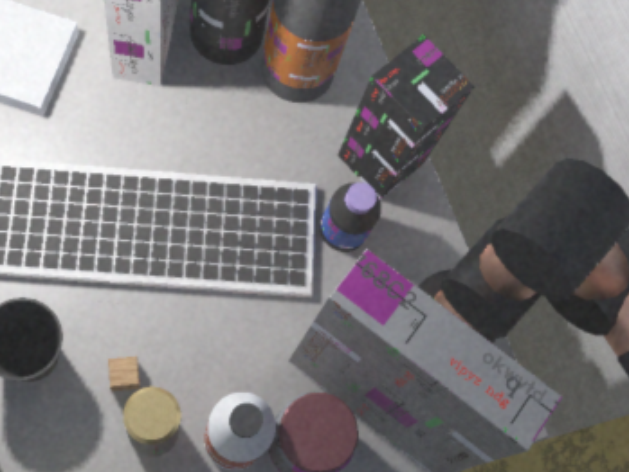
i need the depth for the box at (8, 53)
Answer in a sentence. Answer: In this image, the depth of the box at (8, 53) is roughly 115.2 centimeters.
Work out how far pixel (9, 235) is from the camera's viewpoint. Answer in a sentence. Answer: In this image, the depth of pixel (9, 235) is roughly 110.7 centimeters.
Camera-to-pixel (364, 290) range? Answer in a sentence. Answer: As far as I can tell, pixel (364, 290) is 84.8 centimeters from the camera.
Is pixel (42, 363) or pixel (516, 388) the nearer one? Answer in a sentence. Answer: Pixel (42, 363) and pixel (516, 388) differ in depth, and the closer of them is pixel (516, 388).
